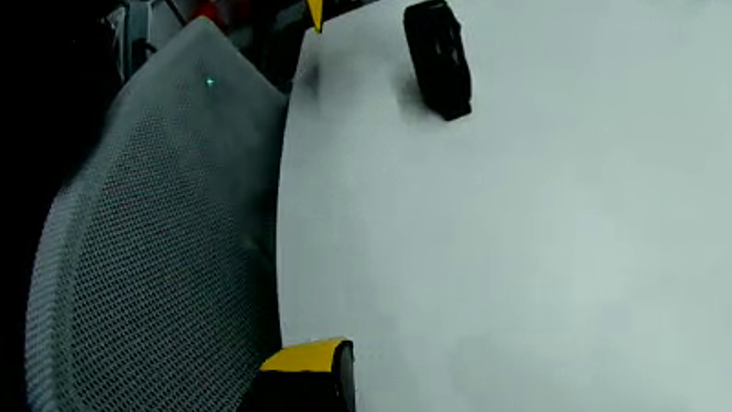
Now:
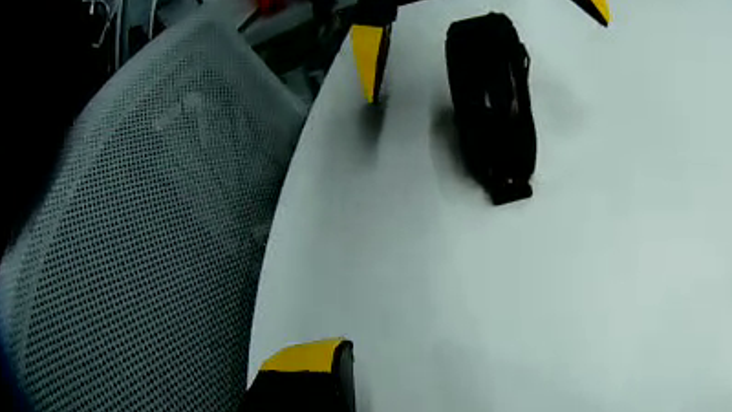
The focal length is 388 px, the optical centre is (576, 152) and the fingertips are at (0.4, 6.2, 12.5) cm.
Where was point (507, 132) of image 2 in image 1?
[453, 82]
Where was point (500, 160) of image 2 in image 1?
[449, 102]
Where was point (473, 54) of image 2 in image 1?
[427, 25]
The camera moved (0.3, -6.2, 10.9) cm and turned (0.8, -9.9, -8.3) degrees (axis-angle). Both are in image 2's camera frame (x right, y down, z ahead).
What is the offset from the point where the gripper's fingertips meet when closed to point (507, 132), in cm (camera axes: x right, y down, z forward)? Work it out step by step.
Match in image 1: (453, 82)
Lens distortion: too large to triangulate
Estimated depth: about 22.1 cm
Right of the camera = (x - centre x) * depth / focal length = (507 - 576) * 22.1 / 388 = -3.9 cm
Down from the camera = (y - centre y) * depth / focal length = (132 - 152) * 22.1 / 388 = -1.1 cm
Offset = (right, down, depth) - fingertips = (-3.9, -1.1, 22.1) - (0.4, 6.2, 12.5) = (-4.3, -7.3, 9.6) cm
Between the fingers? no
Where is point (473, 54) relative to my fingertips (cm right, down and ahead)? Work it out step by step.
Match in image 1: (427, 25)
Lens distortion: too large to triangulate
Estimated depth: about 22.0 cm
Right of the camera: about -6.2 cm
Down from the camera: about -5.9 cm
Offset = (right, down, depth) - fingertips = (-6.2, -5.9, 22.0) - (0.4, 6.2, 12.5) = (-6.6, -12.1, 9.5) cm
Between the fingers? no
